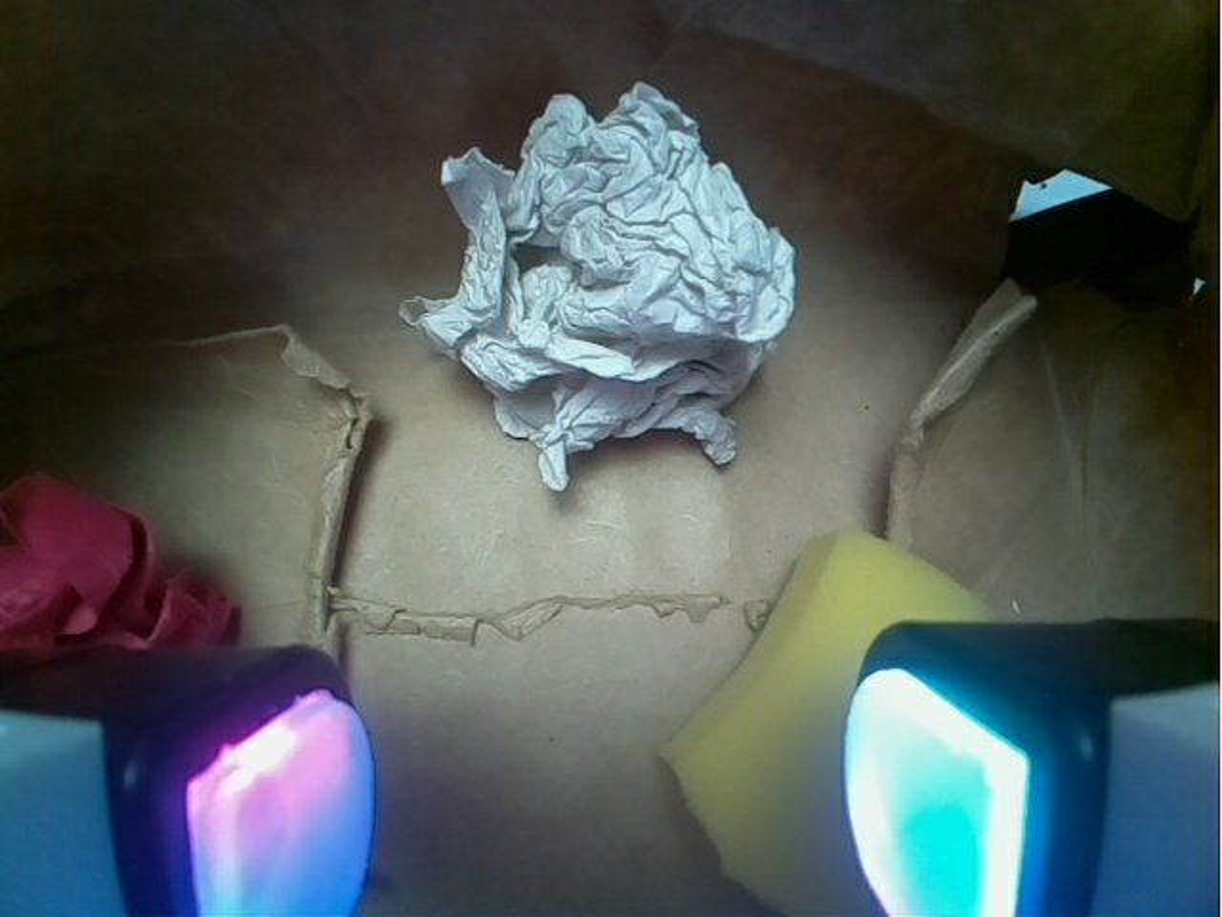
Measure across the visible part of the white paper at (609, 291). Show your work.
Physical size ≈ 6.6 cm
Endpoints: (503, 167), (736, 440)
Size in the image = √((736 − 503)² + (440 − 167)²) = 359 px
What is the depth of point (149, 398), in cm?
12.7
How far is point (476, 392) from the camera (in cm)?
13.1
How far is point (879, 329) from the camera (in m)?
0.14
